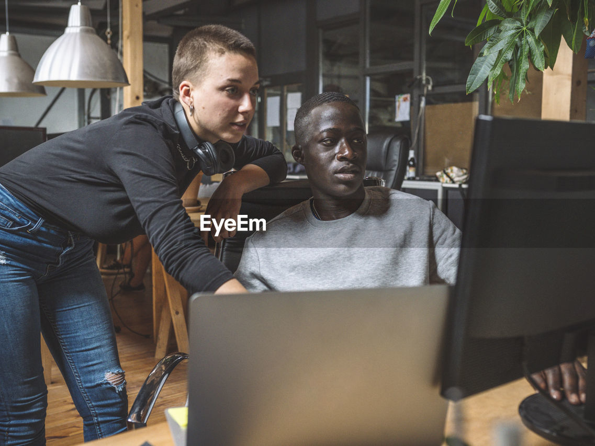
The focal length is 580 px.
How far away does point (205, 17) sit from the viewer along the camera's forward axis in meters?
7.89

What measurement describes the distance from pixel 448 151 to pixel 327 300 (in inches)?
206

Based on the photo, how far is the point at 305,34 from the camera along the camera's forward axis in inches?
284

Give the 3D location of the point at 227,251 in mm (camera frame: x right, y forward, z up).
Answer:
(-165, 1356, -66)

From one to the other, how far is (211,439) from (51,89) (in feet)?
30.7

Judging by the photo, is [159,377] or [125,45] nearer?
[159,377]

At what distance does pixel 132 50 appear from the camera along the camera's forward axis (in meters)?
3.43

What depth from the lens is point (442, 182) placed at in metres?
4.52

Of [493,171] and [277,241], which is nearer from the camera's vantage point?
[493,171]

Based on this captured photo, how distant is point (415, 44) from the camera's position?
5.84m

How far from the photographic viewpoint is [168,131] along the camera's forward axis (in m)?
1.15

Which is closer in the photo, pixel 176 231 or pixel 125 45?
pixel 176 231

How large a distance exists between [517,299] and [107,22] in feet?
25.3

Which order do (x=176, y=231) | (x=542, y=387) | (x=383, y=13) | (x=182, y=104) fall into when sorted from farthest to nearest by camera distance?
1. (x=383, y=13)
2. (x=182, y=104)
3. (x=176, y=231)
4. (x=542, y=387)

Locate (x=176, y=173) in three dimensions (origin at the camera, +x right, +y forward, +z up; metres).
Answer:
(-0.27, 1.27, 0.11)

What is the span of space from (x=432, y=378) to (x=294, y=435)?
0.50 feet

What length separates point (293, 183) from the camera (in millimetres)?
1415

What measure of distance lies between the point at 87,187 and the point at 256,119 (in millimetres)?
6967

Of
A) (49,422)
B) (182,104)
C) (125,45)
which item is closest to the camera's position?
(182,104)

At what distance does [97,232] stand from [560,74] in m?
1.87

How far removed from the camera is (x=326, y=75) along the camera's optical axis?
7139 millimetres

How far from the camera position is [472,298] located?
56cm

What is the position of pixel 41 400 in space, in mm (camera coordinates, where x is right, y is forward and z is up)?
(-582, 1303, -404)
